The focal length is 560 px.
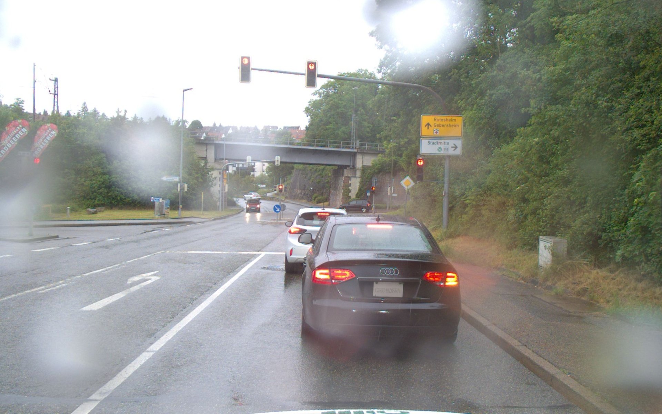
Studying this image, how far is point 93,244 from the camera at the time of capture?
20444mm

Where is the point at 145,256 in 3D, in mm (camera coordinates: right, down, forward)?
(-5516, 1443, 16055)

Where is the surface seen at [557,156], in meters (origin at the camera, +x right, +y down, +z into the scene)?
(5.07, -1.04, 12.75)

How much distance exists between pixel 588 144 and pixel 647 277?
3.06 m

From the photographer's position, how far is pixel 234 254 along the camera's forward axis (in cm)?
1714

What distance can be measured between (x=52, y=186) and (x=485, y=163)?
51.3 meters

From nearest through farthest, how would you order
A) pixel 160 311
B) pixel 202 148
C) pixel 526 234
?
pixel 160 311
pixel 526 234
pixel 202 148

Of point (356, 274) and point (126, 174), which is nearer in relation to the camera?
point (356, 274)

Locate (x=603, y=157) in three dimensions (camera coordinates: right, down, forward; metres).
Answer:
(5.17, -0.85, 10.77)

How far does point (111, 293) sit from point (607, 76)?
397 inches

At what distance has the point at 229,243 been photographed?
2154 cm

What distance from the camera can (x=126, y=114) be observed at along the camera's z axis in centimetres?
6373

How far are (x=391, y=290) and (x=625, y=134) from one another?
672cm

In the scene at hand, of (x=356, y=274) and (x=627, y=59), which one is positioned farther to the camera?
(x=627, y=59)

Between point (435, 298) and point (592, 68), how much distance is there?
30.1ft

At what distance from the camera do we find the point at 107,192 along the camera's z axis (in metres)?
58.3

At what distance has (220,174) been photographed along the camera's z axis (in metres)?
76.5

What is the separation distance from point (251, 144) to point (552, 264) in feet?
225

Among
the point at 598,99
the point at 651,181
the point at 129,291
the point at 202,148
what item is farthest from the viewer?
the point at 202,148

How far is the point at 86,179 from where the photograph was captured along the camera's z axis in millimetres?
58319

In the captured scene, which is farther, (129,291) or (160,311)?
(129,291)

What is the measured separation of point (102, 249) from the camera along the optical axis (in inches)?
709

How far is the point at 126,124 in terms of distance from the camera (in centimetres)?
6872
